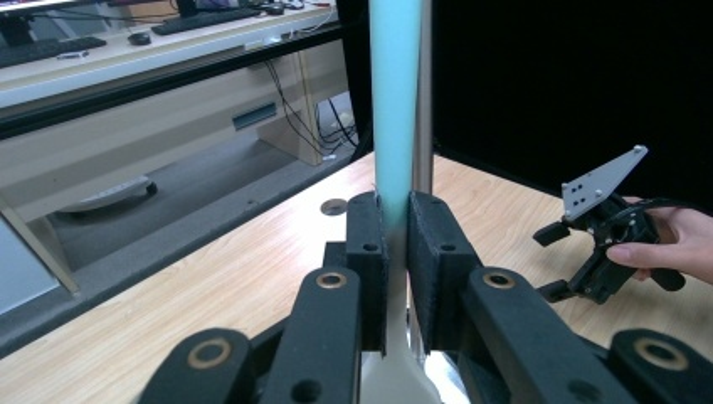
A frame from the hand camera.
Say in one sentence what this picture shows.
A black gripper holds an upright utensil with a light blue handle and a pale lower end above a light wooden table, while a hand at the right holds a small black and grey device.
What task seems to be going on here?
Gripping or lifting a utensil
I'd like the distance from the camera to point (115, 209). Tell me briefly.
The camera is separated from point (115, 209) by 1.76 meters.
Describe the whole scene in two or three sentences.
A black gripper's jaws are closed around a utensil with a light blue handle, over a light wood-grain tabletop. On the right, a person's hand holds a black mechanical device with a grey plate, in front of a dark backdrop. At the upper left there is a desk with keyboards on it, and cables hang below it over a grey floor.
